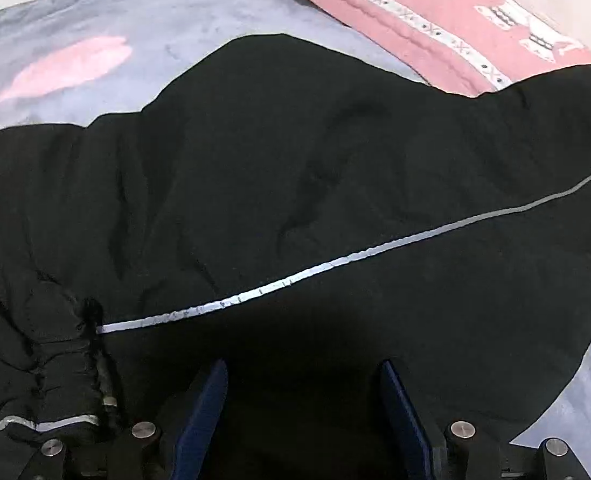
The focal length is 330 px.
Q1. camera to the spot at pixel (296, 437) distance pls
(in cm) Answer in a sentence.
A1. The camera sees the spot at pixel (296, 437) at a depth of 9.8cm.

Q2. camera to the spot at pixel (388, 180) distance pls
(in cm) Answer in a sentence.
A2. The camera sees the spot at pixel (388, 180) at a depth of 14.0cm.

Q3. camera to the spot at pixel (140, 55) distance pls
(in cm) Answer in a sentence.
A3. The camera sees the spot at pixel (140, 55) at a depth of 24.4cm.

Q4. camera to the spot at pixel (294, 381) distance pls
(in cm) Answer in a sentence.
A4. The camera sees the spot at pixel (294, 381) at a depth of 10.9cm.

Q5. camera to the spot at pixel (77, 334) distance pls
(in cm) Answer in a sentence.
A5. The camera sees the spot at pixel (77, 334) at a depth of 9.8cm.

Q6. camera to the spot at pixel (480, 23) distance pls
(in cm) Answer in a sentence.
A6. The camera sees the spot at pixel (480, 23) at a depth of 25.7cm.

